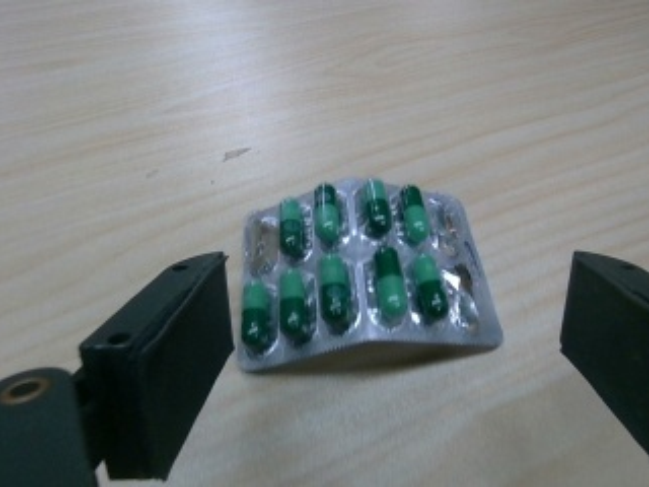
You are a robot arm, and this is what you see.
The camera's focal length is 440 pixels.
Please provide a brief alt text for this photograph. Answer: Partly used pack of green capsules
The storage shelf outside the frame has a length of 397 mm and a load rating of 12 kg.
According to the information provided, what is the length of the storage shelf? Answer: 397 mm
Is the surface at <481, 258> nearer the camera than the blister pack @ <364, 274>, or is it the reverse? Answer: blister pack @ <364, 274>
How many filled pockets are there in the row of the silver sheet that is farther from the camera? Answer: Four filled pockets
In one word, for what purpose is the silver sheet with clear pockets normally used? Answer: Packaging
